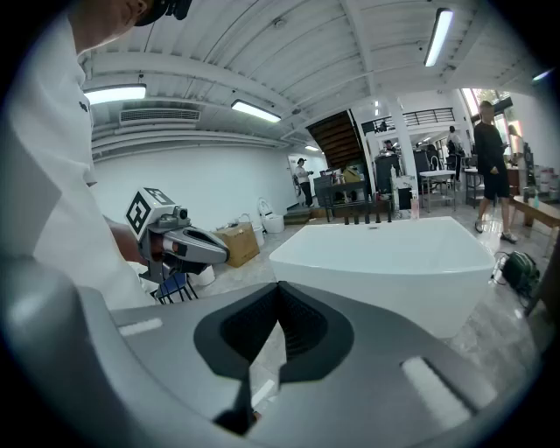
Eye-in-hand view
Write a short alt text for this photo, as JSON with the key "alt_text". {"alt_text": "Fisheye view from a gripper in a white-walled workshop, with a white bathtub ahead and people in the room"}
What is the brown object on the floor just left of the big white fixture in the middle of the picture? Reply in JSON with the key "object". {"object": "cardboard box"}
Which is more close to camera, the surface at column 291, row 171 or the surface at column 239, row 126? The surface at column 239, row 126
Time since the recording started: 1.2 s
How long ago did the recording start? The recording started 1.2 s ago.
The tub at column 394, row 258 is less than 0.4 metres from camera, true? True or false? False
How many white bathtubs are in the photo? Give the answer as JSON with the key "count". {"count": 1}
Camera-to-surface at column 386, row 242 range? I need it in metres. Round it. 0.9 metres
